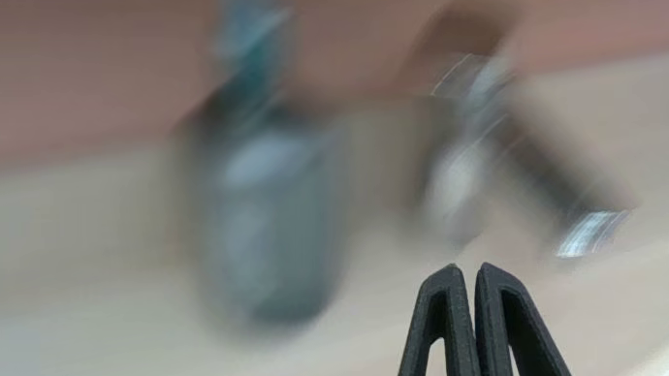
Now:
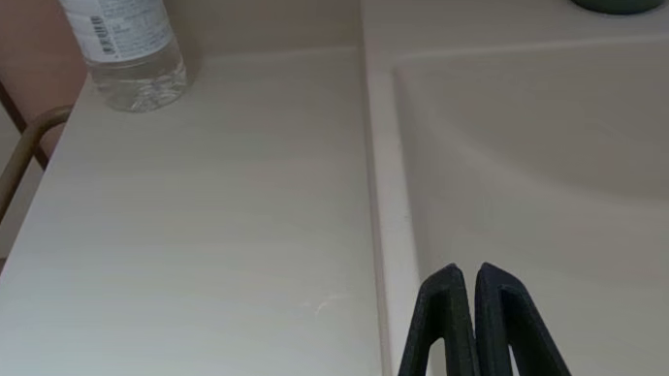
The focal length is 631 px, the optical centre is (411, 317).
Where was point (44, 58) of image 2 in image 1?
out of view
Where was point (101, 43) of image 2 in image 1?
out of view
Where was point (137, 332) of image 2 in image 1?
out of view
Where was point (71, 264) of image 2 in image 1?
out of view
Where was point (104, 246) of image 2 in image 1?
out of view
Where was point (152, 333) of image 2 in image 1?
out of view
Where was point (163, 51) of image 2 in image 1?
out of view
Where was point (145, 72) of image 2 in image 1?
out of view
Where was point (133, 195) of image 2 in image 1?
out of view
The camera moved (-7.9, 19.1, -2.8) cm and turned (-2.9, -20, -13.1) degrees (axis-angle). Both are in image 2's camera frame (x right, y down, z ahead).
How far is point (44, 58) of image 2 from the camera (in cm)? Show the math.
In image 1: out of view, so can't triangulate
Estimated depth: about 51.5 cm
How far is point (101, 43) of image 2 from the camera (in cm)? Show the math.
In image 1: out of view, so can't triangulate
Estimated depth: about 42.1 cm
